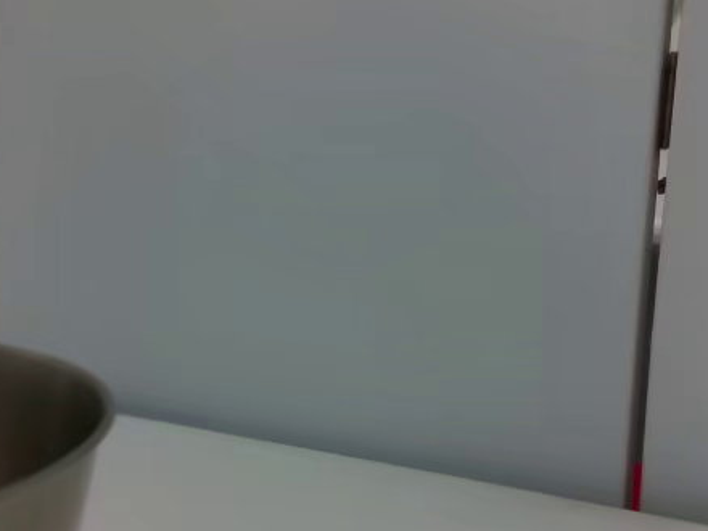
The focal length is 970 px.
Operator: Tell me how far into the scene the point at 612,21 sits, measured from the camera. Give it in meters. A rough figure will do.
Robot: approx. 0.46 meters
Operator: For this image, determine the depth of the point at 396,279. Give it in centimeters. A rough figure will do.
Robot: approx. 52 centimeters
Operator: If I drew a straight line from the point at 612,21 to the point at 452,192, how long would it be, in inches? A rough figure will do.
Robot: approx. 4 inches
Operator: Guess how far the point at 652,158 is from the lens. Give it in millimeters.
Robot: approx. 463 millimeters
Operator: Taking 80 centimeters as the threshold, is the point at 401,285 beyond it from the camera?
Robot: no
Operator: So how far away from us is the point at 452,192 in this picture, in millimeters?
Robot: approx. 504 millimeters
